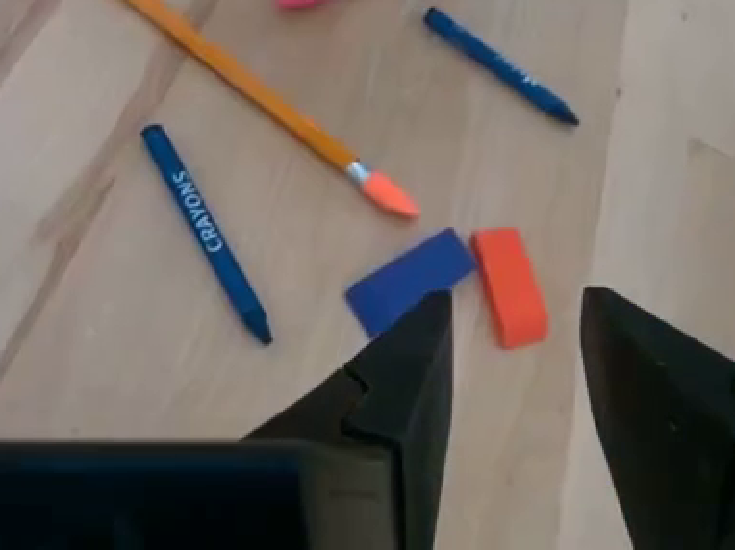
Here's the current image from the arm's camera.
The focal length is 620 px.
(1) If this photo were placed immediately to the left of another photo, would the red eraser seen at (x=514, y=293) be closer to the join than to this photo's outer edge?
A) yes
B) no
Solution: A) yes
(2) If the red eraser seen at (x=514, y=293) were slid sideways to the farther side edge of the photo, which edge would it reach, right or left?
A) left
B) right
Solution: A) left
(3) Seen through the front of a slide of this image, which side holds the blue crayon seen at (x=179, y=183), left or right?
A) left
B) right
Solution: A) left
(4) Seen from the camera, which direction should I sweep my arm to get from the blue crayon seen at (x=179, y=183) over to the pencil seen at (x=381, y=191): left or right?
A) right
B) left
Solution: A) right
